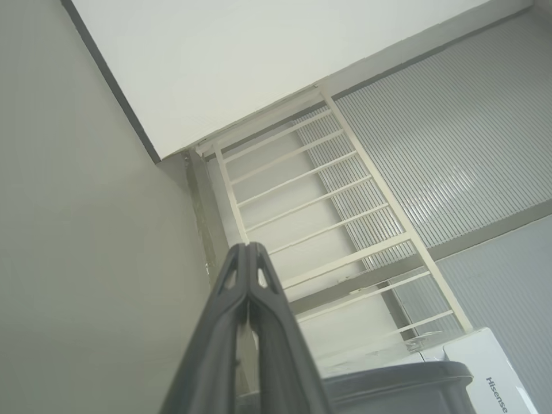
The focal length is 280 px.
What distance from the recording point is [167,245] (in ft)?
3.661

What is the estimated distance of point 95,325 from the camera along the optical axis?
645 mm

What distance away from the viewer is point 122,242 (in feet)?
2.814

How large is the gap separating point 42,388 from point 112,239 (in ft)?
1.389

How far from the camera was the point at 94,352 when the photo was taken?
0.615 metres

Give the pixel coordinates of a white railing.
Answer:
(323, 196)

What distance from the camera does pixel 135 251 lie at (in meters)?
0.906

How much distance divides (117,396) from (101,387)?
0.164 feet

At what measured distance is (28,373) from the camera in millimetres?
467

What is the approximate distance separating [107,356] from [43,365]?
0.164 metres

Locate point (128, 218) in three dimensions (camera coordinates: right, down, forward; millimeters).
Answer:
(-517, 43, 946)

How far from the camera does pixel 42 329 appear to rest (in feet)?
1.709

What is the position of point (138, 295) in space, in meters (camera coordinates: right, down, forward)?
(-0.421, 0.272, 0.831)

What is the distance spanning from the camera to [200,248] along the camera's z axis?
1.427m
